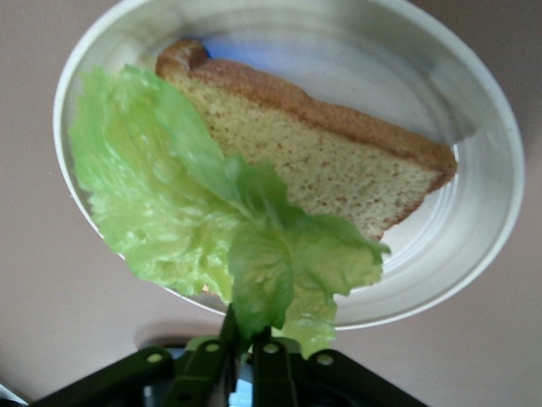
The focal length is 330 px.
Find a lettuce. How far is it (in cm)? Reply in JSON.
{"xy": [196, 218], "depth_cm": 13.9}
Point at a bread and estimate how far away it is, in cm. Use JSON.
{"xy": [349, 164], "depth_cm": 12.5}
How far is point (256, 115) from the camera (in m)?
0.119
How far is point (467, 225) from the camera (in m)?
0.142
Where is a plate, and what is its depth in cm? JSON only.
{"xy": [377, 57], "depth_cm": 11.6}
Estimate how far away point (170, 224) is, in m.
0.142
